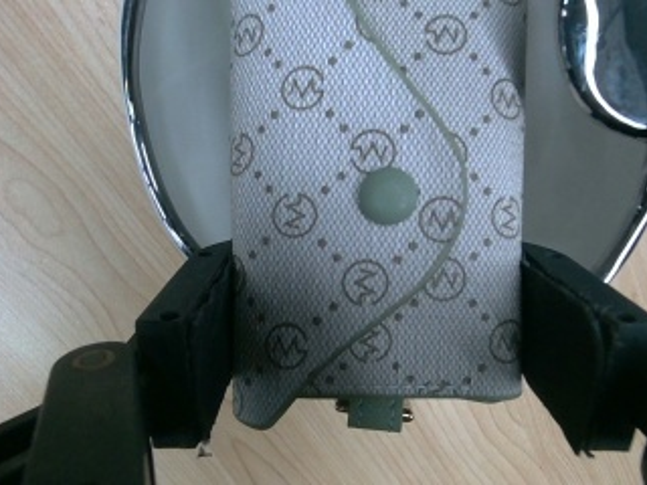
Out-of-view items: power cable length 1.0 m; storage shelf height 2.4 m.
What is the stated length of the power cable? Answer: The stated length of the power cable is 1.0 m.
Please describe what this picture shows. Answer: Two black gripper jaws hold a pale, monogram-patterned case with green trim and a round green button above a light grey, chrome-rimmed object on a wood-grain surface.
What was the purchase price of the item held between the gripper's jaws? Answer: Cannot be determined from the photo.
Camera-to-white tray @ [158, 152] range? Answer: 11 centimeters
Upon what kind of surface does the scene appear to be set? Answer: The scene is set on a light surface with a wood-grain appearance.
